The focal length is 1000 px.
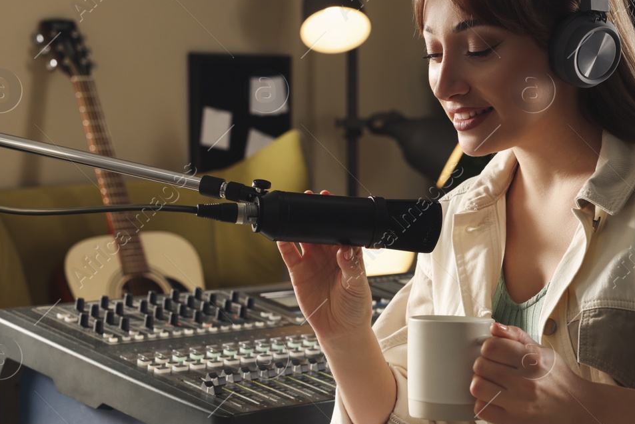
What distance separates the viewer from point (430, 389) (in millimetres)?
914

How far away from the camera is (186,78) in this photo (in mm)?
3407

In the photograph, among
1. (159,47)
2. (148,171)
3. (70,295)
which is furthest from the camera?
(159,47)

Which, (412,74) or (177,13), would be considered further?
(412,74)

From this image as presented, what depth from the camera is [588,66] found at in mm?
1092

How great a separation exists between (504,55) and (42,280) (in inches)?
76.2

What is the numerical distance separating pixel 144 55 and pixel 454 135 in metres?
1.04

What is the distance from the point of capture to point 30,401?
4.57 feet

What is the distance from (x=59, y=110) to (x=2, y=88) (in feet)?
0.63

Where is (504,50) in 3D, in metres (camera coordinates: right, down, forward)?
(0.22, -0.19, 1.15)

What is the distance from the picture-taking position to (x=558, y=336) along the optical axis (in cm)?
112

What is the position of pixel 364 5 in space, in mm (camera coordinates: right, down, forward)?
(187, -814, 3932)

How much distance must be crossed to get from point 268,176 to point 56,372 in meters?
1.93

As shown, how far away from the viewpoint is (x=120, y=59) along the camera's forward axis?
321 cm

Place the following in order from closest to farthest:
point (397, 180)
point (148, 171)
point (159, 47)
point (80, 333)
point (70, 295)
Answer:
point (148, 171) → point (80, 333) → point (70, 295) → point (159, 47) → point (397, 180)

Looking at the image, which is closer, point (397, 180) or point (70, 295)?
point (70, 295)

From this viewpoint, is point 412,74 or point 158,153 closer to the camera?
point 158,153

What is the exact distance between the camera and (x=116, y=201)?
2756 millimetres

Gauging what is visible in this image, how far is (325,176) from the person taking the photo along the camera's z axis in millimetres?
3864

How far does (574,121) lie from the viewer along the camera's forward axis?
4.06 ft

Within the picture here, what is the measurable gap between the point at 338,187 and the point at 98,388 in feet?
8.76

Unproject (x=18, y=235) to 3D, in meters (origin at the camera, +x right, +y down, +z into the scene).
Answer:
(-0.80, 0.06, 2.74)

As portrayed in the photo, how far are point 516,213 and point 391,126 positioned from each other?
2.14 m
